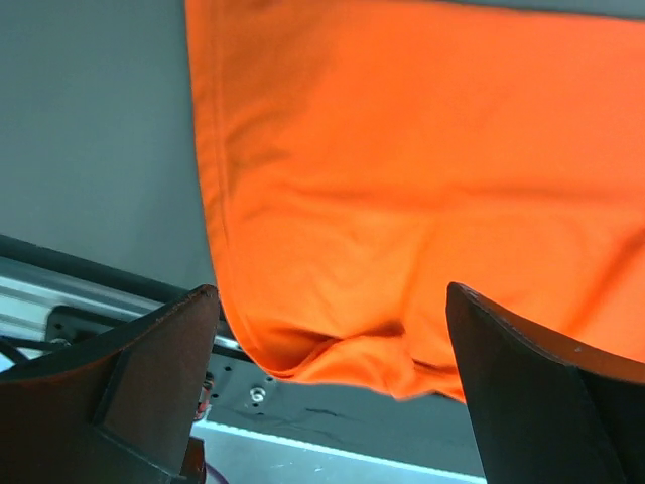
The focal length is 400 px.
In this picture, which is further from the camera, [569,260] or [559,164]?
[569,260]

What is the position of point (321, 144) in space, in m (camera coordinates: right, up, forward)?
(-0.004, 0.064, 0.256)

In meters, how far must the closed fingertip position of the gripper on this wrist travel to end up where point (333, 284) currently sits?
0.17

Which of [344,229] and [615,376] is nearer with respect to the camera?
[615,376]

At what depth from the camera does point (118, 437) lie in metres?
0.08

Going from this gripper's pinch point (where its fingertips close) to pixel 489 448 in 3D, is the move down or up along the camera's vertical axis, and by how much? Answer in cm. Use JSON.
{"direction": "down", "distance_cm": 3.7}

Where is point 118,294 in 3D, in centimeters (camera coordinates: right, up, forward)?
(-16.7, -4.2, 31.1)

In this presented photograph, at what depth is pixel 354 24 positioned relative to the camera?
219 mm

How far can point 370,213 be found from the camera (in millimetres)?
285

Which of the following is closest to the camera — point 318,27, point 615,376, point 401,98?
point 615,376

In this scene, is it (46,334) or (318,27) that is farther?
(46,334)

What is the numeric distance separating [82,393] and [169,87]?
20.9 cm

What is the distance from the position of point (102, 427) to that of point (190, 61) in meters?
0.20

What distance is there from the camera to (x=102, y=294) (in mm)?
310

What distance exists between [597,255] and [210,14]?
330mm

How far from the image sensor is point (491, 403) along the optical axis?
4.17 inches

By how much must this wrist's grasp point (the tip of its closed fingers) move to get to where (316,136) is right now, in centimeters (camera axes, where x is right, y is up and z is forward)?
(-0.8, 8.7, 10.4)

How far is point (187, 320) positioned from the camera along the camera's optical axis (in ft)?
0.39

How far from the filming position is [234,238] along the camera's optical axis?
0.943 ft

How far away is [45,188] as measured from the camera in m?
0.26

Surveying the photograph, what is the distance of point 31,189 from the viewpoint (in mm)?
262

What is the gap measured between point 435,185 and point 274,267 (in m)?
0.13

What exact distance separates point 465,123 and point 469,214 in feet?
0.23

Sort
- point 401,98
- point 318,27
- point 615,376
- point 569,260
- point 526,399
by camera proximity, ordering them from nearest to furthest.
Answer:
point 615,376 < point 526,399 < point 318,27 < point 401,98 < point 569,260

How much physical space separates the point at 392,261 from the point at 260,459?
28.9cm

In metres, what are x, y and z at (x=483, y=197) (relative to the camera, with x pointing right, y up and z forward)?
(0.112, 0.033, 0.284)

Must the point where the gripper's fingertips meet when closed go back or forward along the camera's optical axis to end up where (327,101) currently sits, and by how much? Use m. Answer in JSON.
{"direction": "forward", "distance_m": 0.092}
